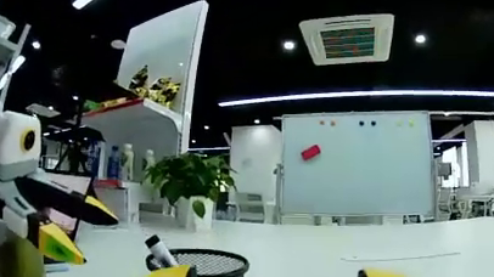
The breadth of the whiteboard at (371, 169) is about 0.6m.
In camera coordinates, the whiteboard at (371, 169) has a depth of 1.4m.
